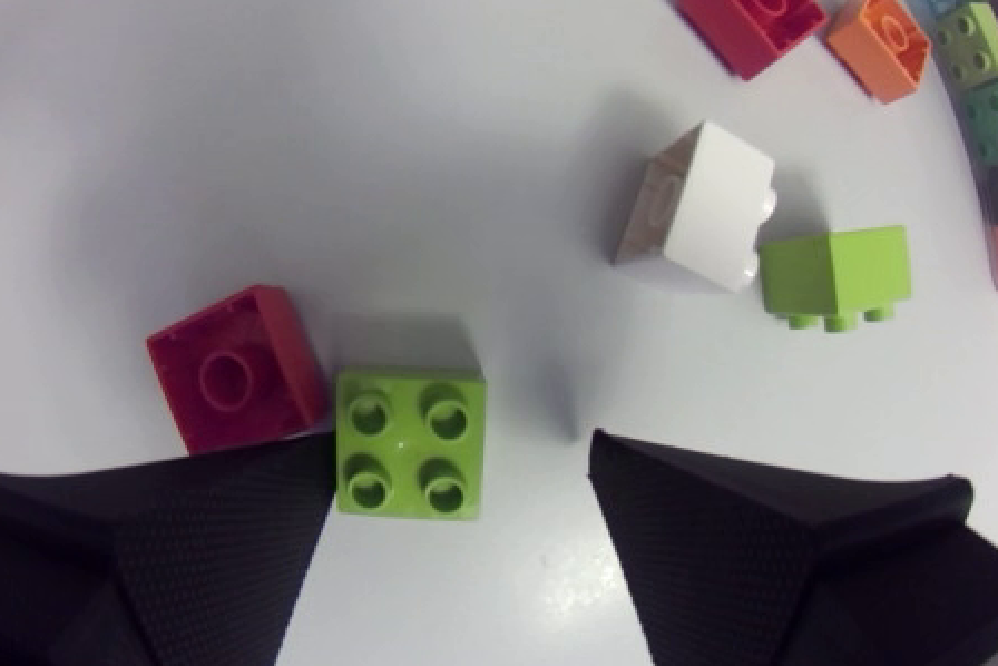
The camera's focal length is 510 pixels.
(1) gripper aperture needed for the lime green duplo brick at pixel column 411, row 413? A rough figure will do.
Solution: 30 millimeters.
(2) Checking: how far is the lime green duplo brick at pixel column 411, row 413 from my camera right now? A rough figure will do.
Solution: 102 millimeters.
